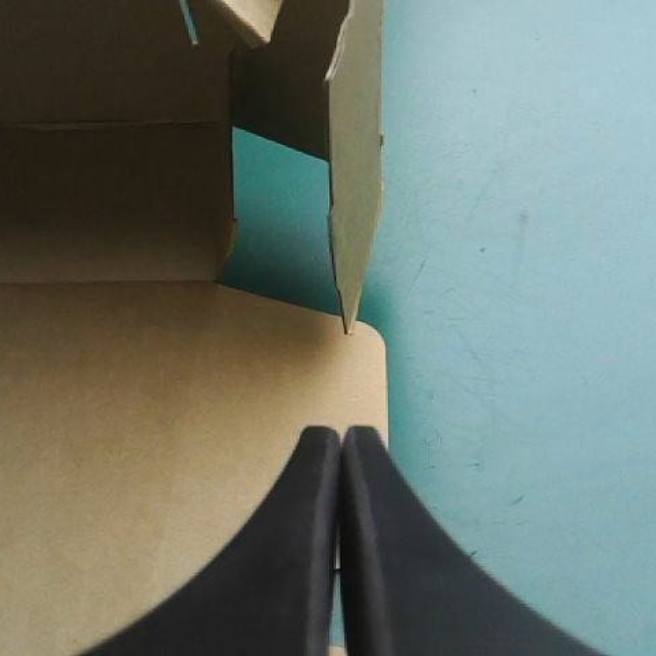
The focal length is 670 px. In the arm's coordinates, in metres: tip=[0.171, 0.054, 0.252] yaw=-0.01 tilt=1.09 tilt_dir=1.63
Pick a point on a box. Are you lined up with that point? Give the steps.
Box: pixel (30, 397)
Going straight down, the gripper lands: below the image
Gap right in the image ≈ -0.169 m
Gap up in the image ≈ 0.126 m
Image right, in the arm's axes = (cos(yaw), sin(yaw)) = (cos(-0.01), sin(-0.01)) = (1.000, -0.010)
Image up, in the arm's axes = (-sin(yaw), cos(yaw)) = (0.010, 1.000)
Move = gap right * image right + gap up * image up = -0.169 * (1.000, -0.010) + 0.126 * (0.010, 1.000) = (-0.168, 0.128) m
New position = tip + move = (0.171, 0.054) + (-0.168, 0.128) = (0.003, 0.182) m
Distance to move = sqrt((-0.168)^2 + 0.128^2) = 0.211 m
Lined up (within 0.02 m)? 0.211 >= 0.02, so no
